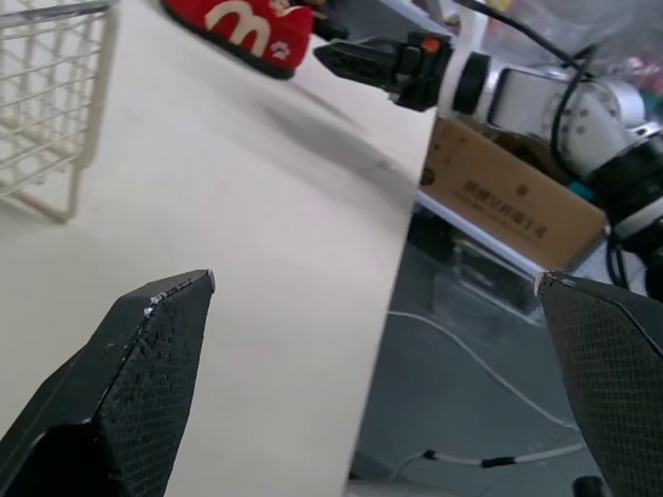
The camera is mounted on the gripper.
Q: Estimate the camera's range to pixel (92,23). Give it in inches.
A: Estimated at 7.4 inches.
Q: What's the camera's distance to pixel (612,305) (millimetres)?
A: Looks like 76 millimetres.
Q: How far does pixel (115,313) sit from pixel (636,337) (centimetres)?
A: Roughly 7.9 centimetres.
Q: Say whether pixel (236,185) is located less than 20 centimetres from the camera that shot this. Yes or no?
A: no
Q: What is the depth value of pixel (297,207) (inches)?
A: It's about 12.9 inches away.
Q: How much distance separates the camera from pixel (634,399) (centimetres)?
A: Close to 7.0 centimetres.
